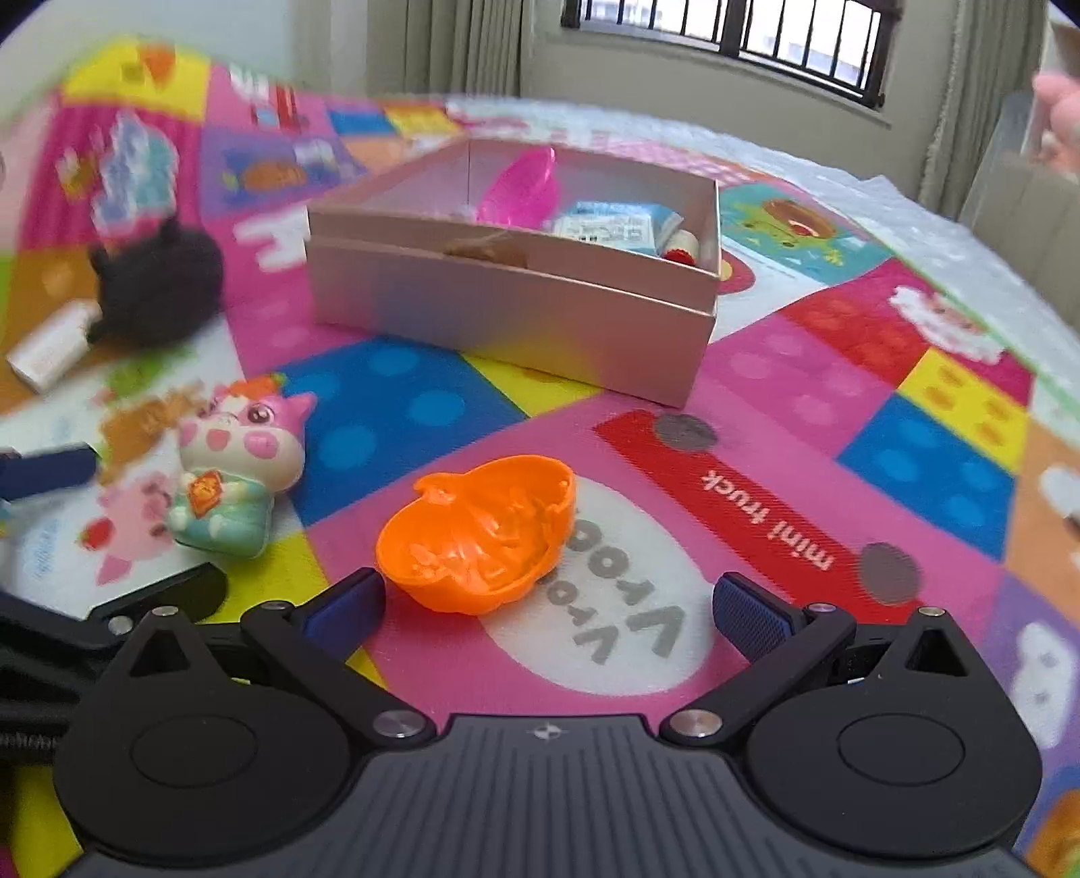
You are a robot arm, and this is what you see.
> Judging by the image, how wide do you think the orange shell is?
approximately 0.055 meters
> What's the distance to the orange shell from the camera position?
approximately 0.140 meters
